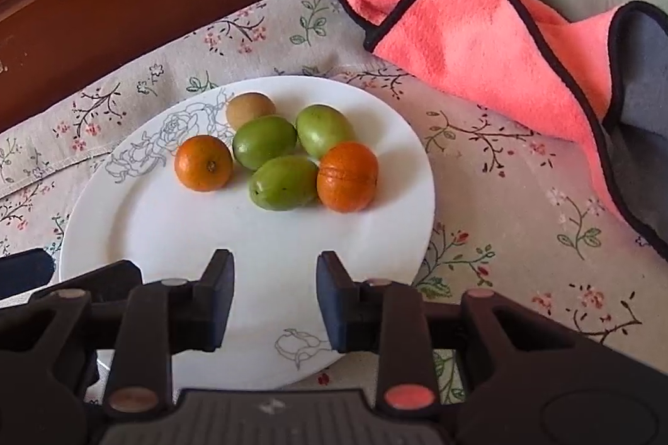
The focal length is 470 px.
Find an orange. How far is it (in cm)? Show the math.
Position in the image: (348, 169)
Opposite edges: (347, 141), (347, 211)
Size in pixels = 211 - 141 = 70 px
True size ≈ 3.2 cm
Depth = focal length × true size / size in pixels = 470 × 3.2 / 70 = 21.5 cm
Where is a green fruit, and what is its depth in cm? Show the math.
Position in the image: (282, 184)
Opposite edges: (249, 183), (316, 183)
Size in pixels = 316 - 249 = 67 px
True size ≈ 3.2 cm
Depth = focal length × true size / size in pixels = 470 × 3.2 / 67 = 22.4 cm
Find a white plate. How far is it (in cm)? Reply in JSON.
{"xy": [135, 212], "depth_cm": 26.7}
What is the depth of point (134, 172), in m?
0.29
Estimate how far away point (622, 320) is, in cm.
14.5
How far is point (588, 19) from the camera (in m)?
0.21
